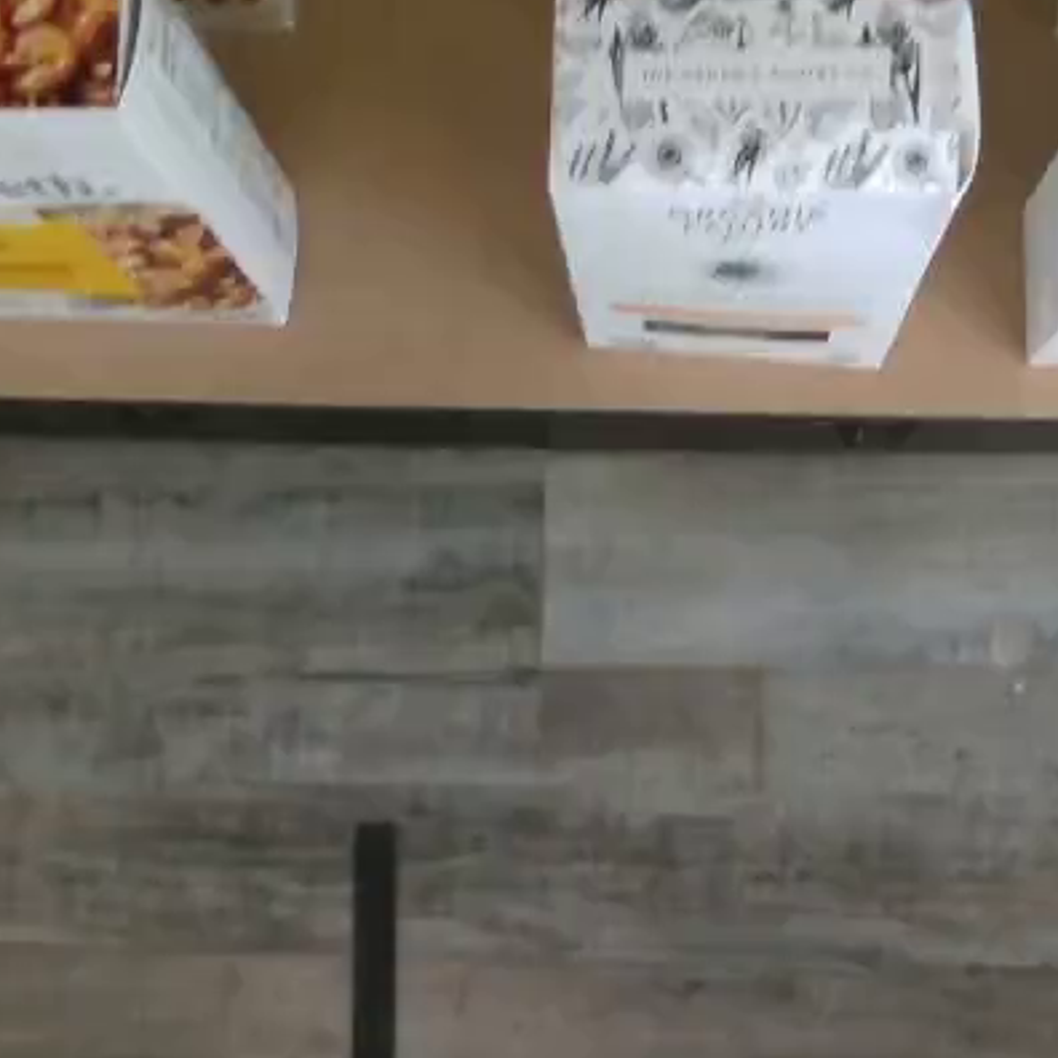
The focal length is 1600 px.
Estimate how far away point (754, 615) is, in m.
0.704
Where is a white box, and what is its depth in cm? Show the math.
Location: (765, 148)
Edges: (550, 165), (969, 183)
Size in pixels = √((969 - 550)² + (183 - 165)²) = 419 px
Physical size ≈ 12.1 cm
Depth = focal length · physical size / size in pixels = 1600 · 12.1 / 419 = 46.2 cm
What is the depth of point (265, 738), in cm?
71.1
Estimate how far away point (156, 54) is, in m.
0.487
